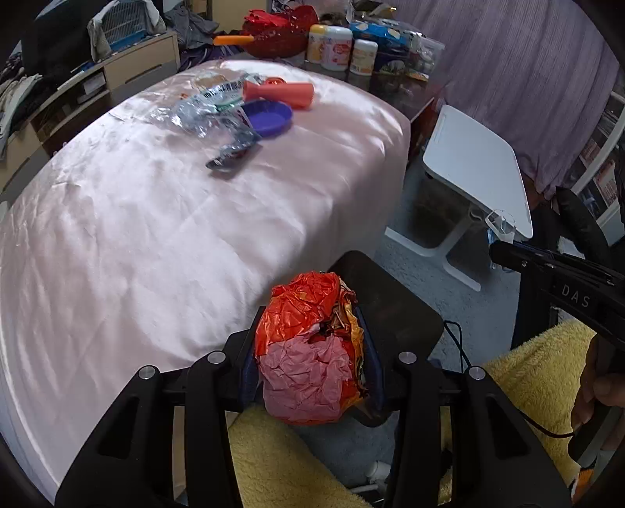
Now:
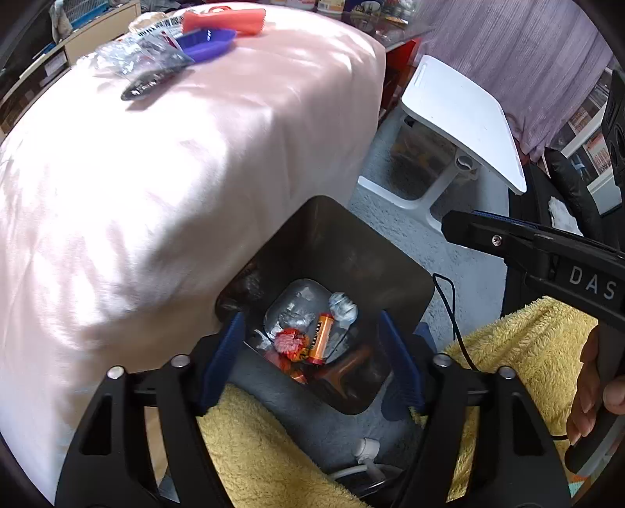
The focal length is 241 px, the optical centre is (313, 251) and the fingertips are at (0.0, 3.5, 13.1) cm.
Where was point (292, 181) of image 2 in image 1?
[338, 244]
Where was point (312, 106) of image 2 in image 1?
[357, 190]
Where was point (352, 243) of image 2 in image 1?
[375, 288]
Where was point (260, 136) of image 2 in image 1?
[324, 220]
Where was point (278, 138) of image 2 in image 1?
[334, 217]
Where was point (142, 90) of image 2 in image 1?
[222, 160]
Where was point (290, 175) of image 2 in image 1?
[337, 240]
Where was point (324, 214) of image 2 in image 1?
[356, 266]
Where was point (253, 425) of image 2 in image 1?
[282, 440]
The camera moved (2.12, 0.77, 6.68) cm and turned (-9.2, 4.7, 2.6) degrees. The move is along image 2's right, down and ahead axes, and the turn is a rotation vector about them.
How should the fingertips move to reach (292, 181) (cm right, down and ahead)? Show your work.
Match in image 1: (338, 244)
Lens distortion: small
Corrected for the turn = (338, 244) rotated by (9.2, -4.7, -2.6) degrees = (317, 204)
Disparity in x = 317 - 292 = 25 px
Pixels from centre = 317 - 313 = 4 px
Depth = (focal length * move right - pixels from centre * move ahead) / disparity = (241 * 2.12 - 4 * 6.68) / 25 = (510.92 - 26.72) / 25 = 484.2 / 25 = 19.4 cm
Right of the camera ≈ -1.7 cm
Down from the camera ≈ -5.8 cm
From the fingertips = (right, down, depth) - fingertips = (-1.7, -5.8, 19.4) - (0.0, 3.5, 13.1) = (-1.7, -9.3, 6.3) cm
Would the fingertips close on that exact spot? no
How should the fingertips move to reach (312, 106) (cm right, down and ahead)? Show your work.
Match in image 1: (357, 190)
Lens distortion: too large to triangulate
Depth by eye ≈ 15.0 cm
Right of the camera ≈ -0.1 cm
Down from the camera ≈ -10.4 cm
From the fingertips = (right, down, depth) - fingertips = (-0.1, -10.4, 15.0) - (0.0, 3.5, 13.1) = (-0.1, -13.9, 1.9) cm
Would the fingertips close on that exact spot? no
